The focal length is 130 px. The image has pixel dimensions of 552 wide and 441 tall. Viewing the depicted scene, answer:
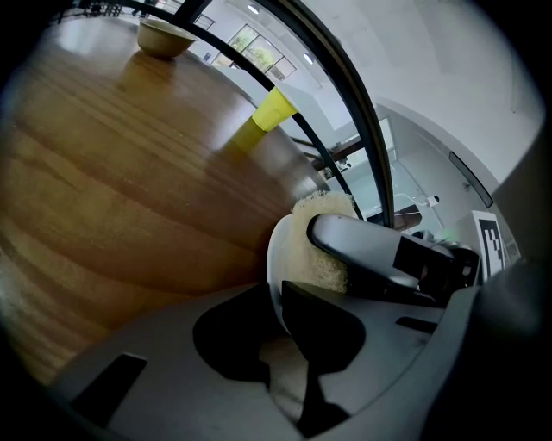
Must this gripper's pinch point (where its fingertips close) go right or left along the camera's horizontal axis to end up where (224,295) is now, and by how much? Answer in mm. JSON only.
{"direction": "left", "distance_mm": 40}

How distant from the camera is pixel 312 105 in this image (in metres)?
1.511

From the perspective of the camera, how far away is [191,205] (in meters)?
0.083

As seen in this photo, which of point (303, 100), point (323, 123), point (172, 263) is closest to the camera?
point (172, 263)

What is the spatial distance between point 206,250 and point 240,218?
4.3 cm

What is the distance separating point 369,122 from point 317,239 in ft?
1.747

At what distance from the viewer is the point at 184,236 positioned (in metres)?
0.074

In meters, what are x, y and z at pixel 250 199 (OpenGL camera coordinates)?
(-0.026, 0.022, -0.134)

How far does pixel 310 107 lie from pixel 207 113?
84.66 inches

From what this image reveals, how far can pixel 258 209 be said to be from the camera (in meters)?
0.138

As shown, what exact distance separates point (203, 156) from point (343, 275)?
15.4cm

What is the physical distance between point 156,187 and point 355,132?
145.48 inches

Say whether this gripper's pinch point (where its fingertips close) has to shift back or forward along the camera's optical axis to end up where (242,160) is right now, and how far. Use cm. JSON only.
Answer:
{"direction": "forward", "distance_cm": 3.6}

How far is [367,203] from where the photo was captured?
3.156 m

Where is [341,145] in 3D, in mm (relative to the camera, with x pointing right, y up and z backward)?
(1099, 1240, -1853)

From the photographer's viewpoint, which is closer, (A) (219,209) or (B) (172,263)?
(B) (172,263)

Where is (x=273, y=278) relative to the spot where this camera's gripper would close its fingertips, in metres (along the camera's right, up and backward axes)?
(-0.010, -0.002, -0.007)

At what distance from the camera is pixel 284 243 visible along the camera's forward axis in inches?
5.53

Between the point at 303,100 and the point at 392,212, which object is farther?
the point at 303,100

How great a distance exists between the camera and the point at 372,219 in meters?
0.904

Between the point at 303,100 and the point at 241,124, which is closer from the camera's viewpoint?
the point at 241,124

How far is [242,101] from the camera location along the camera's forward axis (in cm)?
21.3

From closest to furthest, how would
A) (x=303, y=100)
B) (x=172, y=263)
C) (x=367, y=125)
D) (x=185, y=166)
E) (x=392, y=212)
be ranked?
(x=172, y=263)
(x=185, y=166)
(x=367, y=125)
(x=392, y=212)
(x=303, y=100)

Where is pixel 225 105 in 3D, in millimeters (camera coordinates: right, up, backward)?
(-81, 186, -162)

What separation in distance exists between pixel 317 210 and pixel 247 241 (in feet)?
0.216

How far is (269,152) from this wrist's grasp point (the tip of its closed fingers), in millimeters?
197

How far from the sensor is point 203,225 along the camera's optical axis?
87 mm
